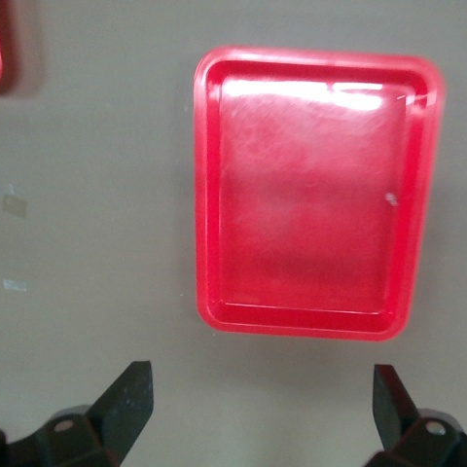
shift to point the jaws at the tray at pixel (x=315, y=192) (inches):
right: 2, then up: 3
fingertips to the tray at pixel (x=315, y=192) along approach axis (inches):
12
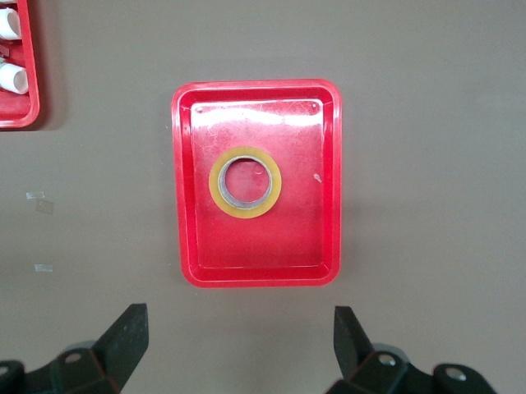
fingertips to the tray at pixel (x=320, y=238) along approach axis (inches):
15
